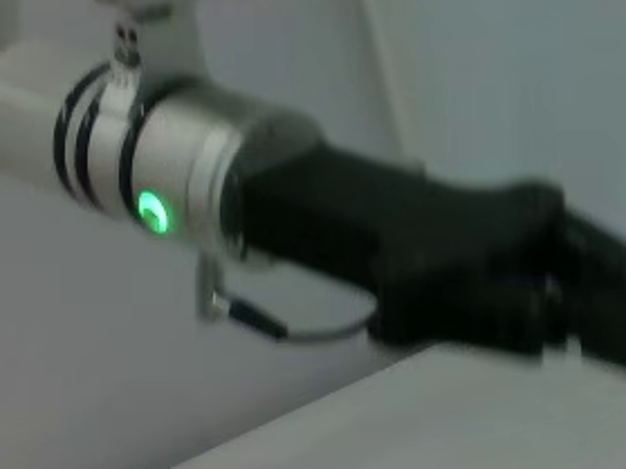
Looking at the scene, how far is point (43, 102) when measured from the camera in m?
0.549

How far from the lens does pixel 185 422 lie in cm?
102.2

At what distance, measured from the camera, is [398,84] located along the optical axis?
39.63 inches

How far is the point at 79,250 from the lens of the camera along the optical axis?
38.22 inches

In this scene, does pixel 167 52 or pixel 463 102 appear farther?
pixel 463 102

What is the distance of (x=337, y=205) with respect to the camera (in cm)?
48.2

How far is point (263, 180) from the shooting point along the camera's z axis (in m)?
0.501

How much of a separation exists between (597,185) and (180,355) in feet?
1.152

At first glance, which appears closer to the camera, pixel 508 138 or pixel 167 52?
pixel 167 52

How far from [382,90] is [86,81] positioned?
0.521m

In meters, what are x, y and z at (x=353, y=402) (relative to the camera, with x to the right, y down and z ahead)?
(0.029, 0.119, 0.967)

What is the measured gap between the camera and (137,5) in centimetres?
51.5

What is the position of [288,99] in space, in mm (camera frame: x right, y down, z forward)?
(-18, -100, 1007)

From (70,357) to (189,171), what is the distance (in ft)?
1.613

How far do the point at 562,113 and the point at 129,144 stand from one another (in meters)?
0.388

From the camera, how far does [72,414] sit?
978 mm

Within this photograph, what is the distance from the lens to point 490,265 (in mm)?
459

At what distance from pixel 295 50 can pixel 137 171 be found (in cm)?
50.0

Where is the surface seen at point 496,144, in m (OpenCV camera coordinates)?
(0.125, -0.061, 0.914)

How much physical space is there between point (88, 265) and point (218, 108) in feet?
1.559
